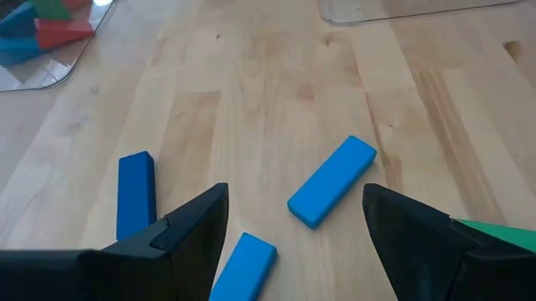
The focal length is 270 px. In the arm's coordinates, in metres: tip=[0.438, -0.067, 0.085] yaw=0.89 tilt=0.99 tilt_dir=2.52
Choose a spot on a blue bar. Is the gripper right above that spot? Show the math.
Blue bar: pixel (332, 182)
Going straight down, the gripper lands at: (297, 260)
Gap right in the image ≈ 0.028 m
Gap up in the image ≈ 0.048 m
Image right, in the arm's axes = (cos(yaw), sin(yaw)) = (cos(0.89), sin(0.89)) = (0.629, 0.777)
Image up, in the arm's axes = (-sin(yaw), cos(yaw)) = (-0.777, 0.629)
Move = gap right × image right + gap up × image up = 0.028 × (0.629, 0.777) + 0.048 × (-0.777, 0.629) = (-0.020, 0.052) m
New position = tip + move = (0.438, -0.067) + (-0.020, 0.052) = (0.418, -0.015) m
Length of the move = √((-0.020)² + 0.052²) = 0.056 m
Lined up (within 0.02 m)? 0.056 ≥ 0.02, so no
